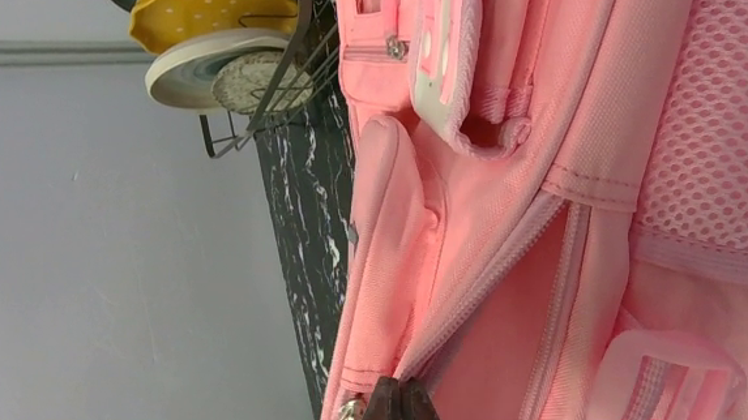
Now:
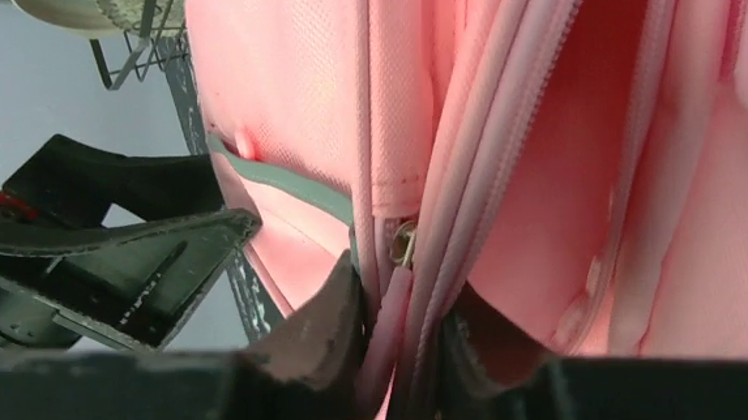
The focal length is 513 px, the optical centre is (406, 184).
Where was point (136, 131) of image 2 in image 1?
hidden
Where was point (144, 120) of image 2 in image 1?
hidden
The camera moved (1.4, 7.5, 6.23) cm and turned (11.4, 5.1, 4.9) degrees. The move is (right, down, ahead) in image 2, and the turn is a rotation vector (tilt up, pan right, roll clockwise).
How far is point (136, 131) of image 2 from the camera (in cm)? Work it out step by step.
Match in image 1: hidden, so can't triangulate
Depth by eye: about 77.5 cm
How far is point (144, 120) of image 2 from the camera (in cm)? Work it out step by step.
Match in image 1: hidden, so can't triangulate
Depth by eye: about 78.3 cm
